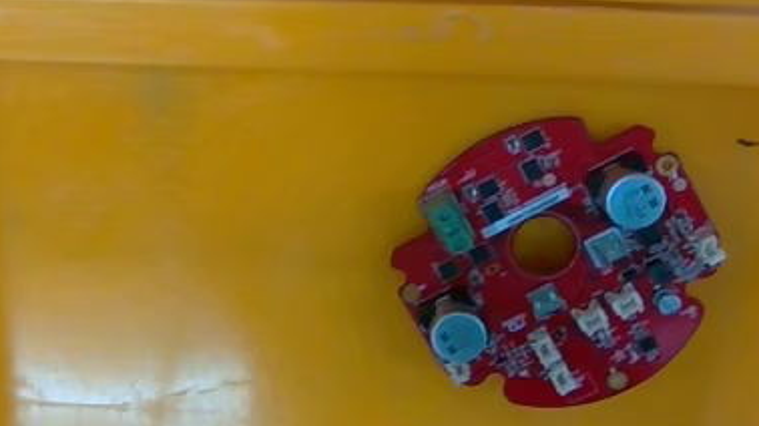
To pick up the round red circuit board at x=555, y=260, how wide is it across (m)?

About 0.09 m

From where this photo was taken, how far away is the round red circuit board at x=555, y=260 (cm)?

About 24 cm

